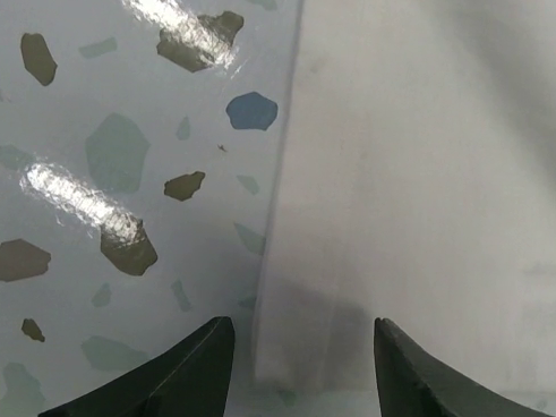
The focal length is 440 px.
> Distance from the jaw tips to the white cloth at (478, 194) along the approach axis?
0.043 metres
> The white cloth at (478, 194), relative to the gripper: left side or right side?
Right
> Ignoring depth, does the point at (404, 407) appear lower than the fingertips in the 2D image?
Yes
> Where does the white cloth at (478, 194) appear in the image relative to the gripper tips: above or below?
Above
